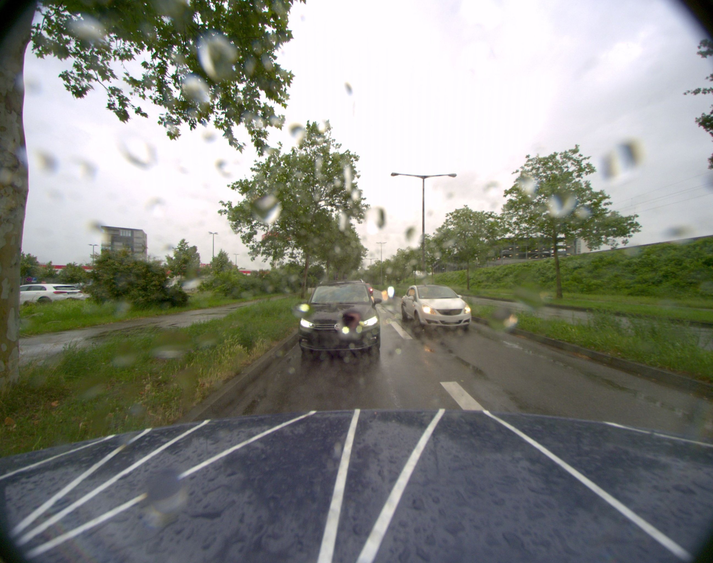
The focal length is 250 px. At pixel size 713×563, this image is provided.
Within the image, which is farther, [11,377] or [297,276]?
[297,276]

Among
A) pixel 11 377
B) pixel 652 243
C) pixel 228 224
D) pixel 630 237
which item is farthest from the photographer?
pixel 652 243

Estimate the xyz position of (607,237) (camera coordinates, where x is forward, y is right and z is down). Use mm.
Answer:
(17120, 17094, -3220)

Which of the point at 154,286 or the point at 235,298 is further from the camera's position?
the point at 235,298

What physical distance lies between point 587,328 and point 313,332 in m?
6.84

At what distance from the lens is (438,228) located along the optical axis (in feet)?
110

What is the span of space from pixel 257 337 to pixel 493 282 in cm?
5352

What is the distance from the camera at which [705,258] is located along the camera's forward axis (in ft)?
67.4

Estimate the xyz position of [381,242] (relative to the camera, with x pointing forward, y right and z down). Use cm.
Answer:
(5441, 511, -898)

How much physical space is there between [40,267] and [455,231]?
54837 millimetres

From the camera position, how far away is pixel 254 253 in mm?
17332

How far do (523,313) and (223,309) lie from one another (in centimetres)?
1644

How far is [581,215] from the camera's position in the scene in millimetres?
16533

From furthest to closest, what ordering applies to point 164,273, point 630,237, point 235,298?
point 235,298, point 630,237, point 164,273

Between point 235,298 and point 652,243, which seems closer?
point 235,298

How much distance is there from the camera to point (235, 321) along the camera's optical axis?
402 inches

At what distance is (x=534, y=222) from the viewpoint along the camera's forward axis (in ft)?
62.3

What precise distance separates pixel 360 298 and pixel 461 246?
1192 inches

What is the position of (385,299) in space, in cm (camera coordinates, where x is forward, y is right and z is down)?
(2310, 254, 142)

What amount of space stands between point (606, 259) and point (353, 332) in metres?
39.6

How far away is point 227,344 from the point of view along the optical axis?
5325 millimetres

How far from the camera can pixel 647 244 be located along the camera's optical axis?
31.1 meters

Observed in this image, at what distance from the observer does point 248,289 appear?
26084 millimetres
